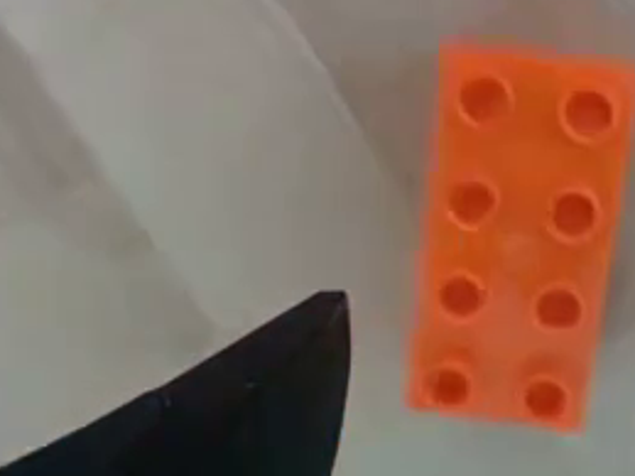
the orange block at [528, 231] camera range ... 12.5 cm
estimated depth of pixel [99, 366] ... 18.2 cm
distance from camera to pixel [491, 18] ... 13.9 cm
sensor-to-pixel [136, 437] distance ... 7.0 cm
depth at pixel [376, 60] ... 14.7 cm
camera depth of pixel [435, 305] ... 13.3 cm
